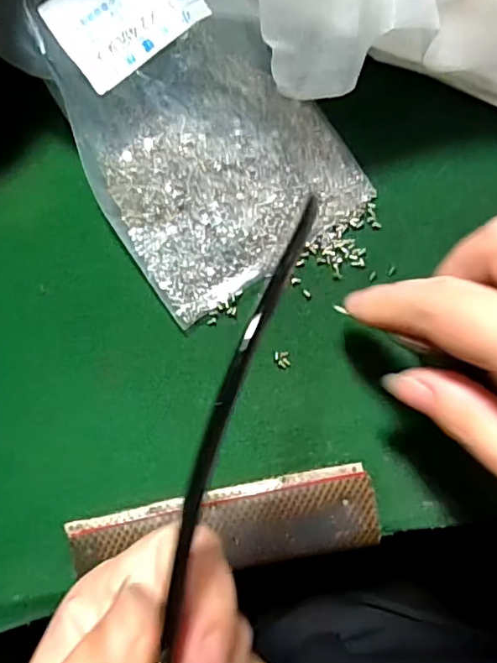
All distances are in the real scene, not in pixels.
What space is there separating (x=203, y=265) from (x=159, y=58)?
0.072 m

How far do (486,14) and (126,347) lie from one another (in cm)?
17.4

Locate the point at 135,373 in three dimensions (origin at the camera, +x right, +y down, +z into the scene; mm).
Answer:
(-44, 17, 220)

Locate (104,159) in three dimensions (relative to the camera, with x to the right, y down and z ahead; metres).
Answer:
(-0.054, -0.064, 0.212)

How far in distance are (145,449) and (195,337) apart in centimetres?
4.8

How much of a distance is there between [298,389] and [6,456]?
11.7 centimetres

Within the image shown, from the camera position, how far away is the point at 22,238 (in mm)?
214

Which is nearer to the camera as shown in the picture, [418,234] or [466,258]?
[466,258]

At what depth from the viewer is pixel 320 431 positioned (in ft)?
0.741

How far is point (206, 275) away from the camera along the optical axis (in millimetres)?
217

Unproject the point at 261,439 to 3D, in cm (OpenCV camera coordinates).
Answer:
(0.5, 4.2, 22.3)

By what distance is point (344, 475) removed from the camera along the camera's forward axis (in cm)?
22.3

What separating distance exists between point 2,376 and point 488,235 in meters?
0.177

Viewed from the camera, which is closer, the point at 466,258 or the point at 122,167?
the point at 466,258

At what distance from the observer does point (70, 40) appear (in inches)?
7.22

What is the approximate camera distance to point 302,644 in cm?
32.2

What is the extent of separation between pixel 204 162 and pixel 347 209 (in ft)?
0.188

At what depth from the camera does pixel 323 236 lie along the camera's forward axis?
0.731 ft

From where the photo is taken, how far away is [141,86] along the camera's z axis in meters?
0.196

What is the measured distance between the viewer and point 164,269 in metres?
0.215
